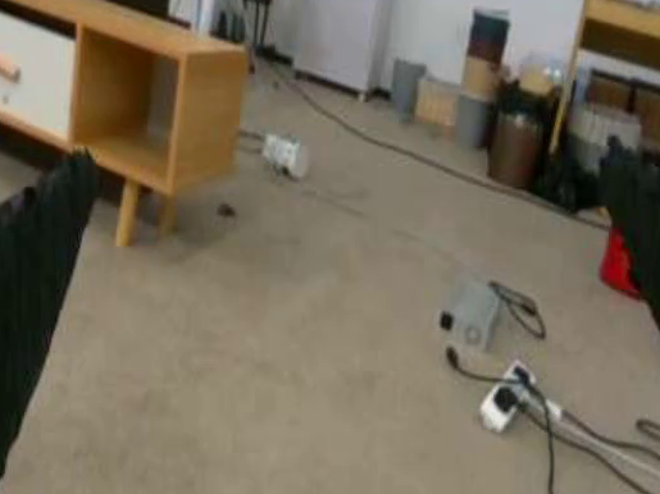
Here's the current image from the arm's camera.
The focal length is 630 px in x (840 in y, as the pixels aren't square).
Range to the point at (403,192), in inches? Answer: About 96.6in
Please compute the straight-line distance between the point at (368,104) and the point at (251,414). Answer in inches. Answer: About 121.6in
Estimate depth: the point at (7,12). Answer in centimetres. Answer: About 149.2cm
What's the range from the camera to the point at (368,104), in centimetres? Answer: About 401.4cm
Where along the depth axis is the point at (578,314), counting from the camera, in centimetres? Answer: About 186.6cm
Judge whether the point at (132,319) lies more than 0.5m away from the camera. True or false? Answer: True
